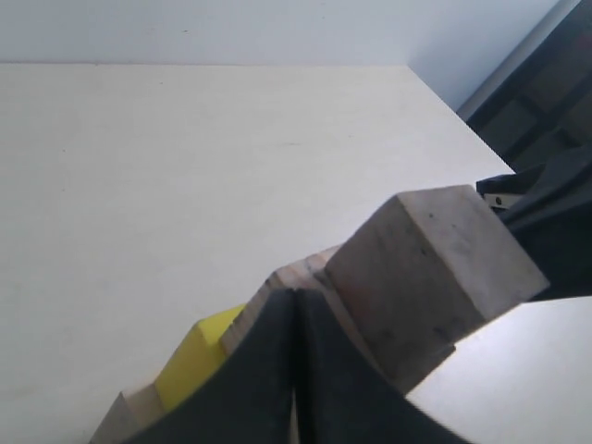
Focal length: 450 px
From the lens, point (x=263, y=190) is about four hundred fifty-one millimetres away.
Point (x=425, y=272) and point (x=377, y=67) are seven hundred fifty-five millimetres apart.
By my estimate, point (x=196, y=200) is three hundred ninety-nine millimetres from the camera.
